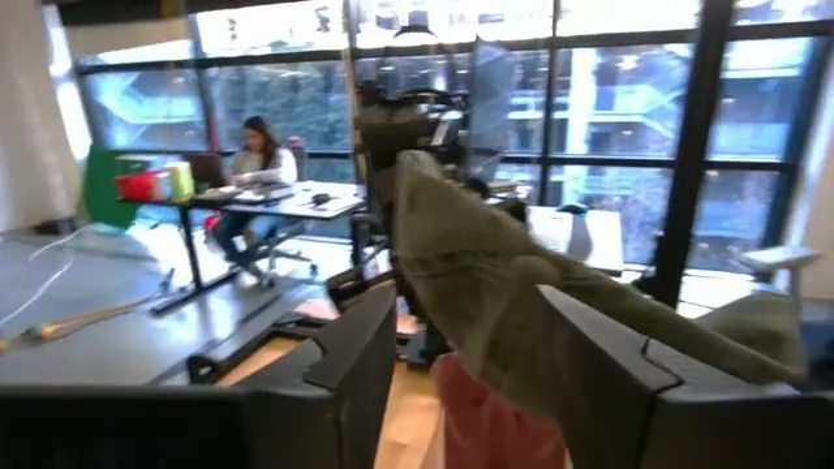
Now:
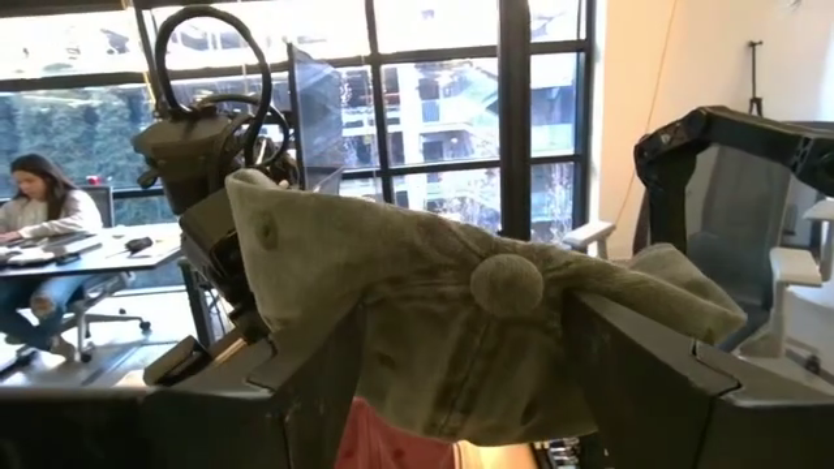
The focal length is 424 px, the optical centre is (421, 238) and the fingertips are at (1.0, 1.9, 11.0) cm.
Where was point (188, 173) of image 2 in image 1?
[387, 148]
